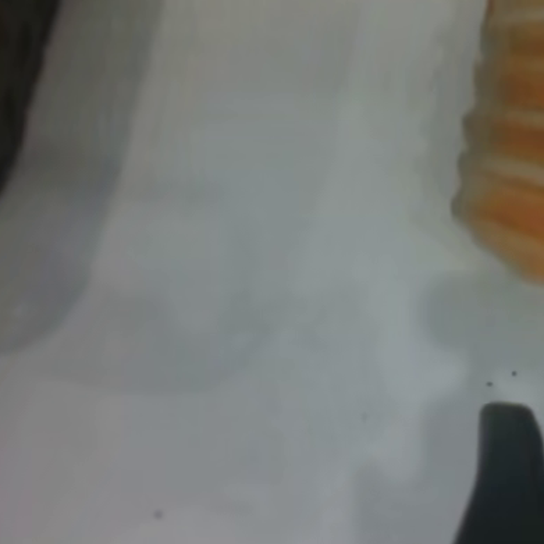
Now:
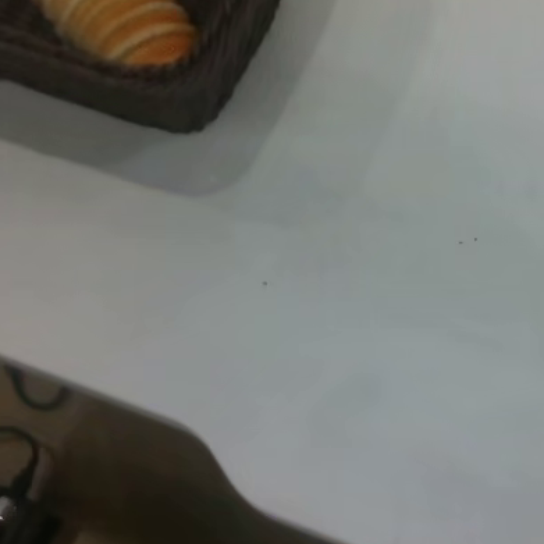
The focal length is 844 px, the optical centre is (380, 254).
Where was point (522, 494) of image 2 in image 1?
out of view
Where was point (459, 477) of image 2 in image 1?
out of view
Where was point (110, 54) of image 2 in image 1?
out of view
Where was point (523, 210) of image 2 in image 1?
out of view
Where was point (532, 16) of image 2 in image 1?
out of view
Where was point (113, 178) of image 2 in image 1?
out of view
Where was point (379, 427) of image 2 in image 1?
out of view
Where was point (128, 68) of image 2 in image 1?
out of view
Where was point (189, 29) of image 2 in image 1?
out of view
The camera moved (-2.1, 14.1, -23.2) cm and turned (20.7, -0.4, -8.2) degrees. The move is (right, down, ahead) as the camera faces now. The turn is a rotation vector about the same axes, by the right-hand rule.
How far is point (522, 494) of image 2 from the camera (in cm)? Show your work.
In image 1: out of view, so can't triangulate
Estimated depth: about 40.8 cm
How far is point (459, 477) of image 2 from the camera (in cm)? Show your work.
In image 1: out of view, so can't triangulate
Estimated depth: about 41.1 cm
